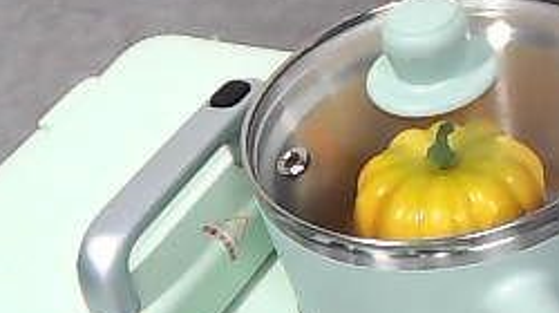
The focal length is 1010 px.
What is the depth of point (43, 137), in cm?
55.8
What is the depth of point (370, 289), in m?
0.38
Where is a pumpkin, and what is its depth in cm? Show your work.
Pixel: (448, 179)
Edge pixels: (358, 185), (543, 172)
Size in the image = √((543 - 358)² + (185 - 172)²) = 185 px
Physical size ≈ 7.8 cm
Depth = focal length · physical size / size in the image = 1010 · 7.8 / 185 = 42.6 cm
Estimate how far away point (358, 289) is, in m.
0.38
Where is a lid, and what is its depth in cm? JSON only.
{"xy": [528, 61], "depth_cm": 41.9}
